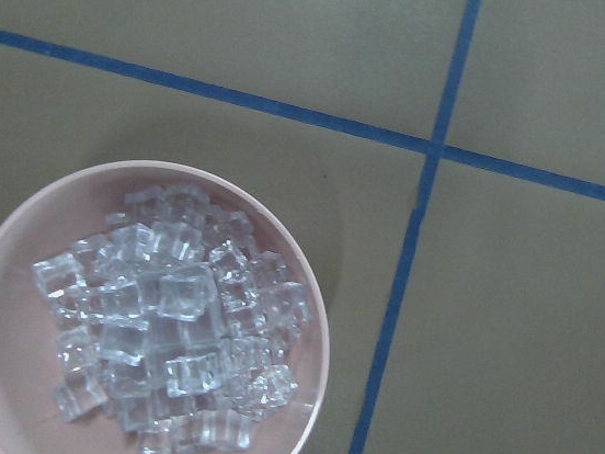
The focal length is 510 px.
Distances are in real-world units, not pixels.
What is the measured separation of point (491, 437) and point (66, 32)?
428 mm

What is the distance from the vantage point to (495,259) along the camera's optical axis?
1.185ft

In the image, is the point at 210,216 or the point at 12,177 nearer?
the point at 210,216

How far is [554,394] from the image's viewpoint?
36.1 centimetres

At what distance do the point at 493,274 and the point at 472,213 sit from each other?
0.047m

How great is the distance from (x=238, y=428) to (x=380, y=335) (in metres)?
0.117

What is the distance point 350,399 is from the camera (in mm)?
369

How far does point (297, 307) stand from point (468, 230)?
14.0 centimetres

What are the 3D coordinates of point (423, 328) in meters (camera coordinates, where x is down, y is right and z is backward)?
(0.073, 0.088, -0.365)

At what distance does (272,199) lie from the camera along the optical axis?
36.9 cm

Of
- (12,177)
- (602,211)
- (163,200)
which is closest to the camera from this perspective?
(163,200)

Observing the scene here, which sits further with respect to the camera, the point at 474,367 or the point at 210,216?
the point at 474,367

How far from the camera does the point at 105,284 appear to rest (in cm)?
32.0

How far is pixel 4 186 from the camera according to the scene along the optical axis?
0.381 meters

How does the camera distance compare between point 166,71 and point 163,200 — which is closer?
point 163,200

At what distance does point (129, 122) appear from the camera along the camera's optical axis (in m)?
0.374

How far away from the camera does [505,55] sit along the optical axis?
35.8cm

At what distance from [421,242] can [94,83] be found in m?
0.265

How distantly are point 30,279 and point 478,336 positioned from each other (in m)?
0.303

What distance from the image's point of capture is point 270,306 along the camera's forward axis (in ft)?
1.067

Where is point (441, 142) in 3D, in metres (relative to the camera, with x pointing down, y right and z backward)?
(-0.061, 0.100, -0.362)

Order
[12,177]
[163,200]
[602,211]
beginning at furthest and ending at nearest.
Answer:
1. [12,177]
2. [602,211]
3. [163,200]

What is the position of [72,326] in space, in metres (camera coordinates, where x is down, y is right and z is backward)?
(0.064, -0.147, -0.331)
